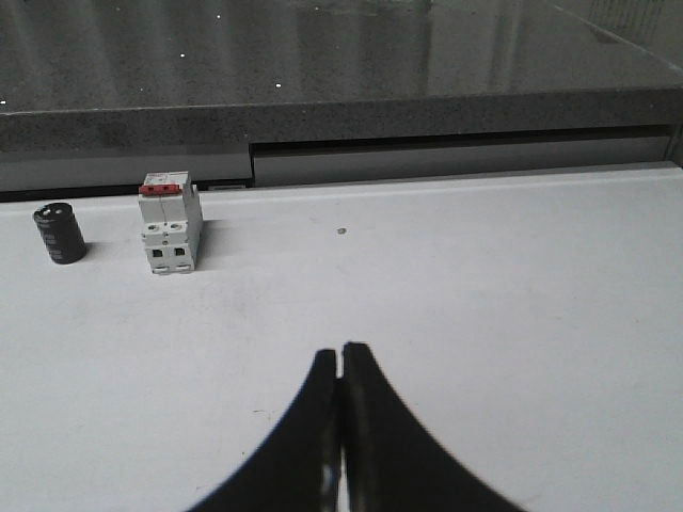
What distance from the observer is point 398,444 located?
76 mm

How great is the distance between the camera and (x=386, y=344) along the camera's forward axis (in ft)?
1.25

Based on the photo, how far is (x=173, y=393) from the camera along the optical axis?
34.8cm

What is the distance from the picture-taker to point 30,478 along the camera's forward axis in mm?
300

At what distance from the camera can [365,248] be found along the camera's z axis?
1.561 ft

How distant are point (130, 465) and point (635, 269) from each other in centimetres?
41.1

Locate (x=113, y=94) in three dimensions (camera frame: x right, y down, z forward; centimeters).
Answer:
(-21.8, -14.5, 51.5)

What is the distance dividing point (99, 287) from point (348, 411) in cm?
39.9

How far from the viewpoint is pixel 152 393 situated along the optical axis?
34.8 centimetres

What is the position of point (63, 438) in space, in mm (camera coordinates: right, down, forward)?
(-166, 118, 321)

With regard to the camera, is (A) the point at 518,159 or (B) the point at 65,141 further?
(A) the point at 518,159

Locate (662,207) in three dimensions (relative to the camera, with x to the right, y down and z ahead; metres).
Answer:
(0.321, -0.036, 0.526)

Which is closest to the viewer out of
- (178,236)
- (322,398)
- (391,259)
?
(322,398)

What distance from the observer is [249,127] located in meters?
0.51

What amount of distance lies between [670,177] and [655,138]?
0.159 ft

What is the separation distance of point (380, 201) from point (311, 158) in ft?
0.29

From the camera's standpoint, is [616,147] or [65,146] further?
[616,147]

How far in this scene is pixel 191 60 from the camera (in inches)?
23.86

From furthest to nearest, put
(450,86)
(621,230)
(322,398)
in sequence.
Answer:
(450,86), (621,230), (322,398)

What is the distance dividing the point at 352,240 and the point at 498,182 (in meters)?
0.19

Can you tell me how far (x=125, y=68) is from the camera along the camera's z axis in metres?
0.58

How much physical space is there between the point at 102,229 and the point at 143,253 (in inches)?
2.45
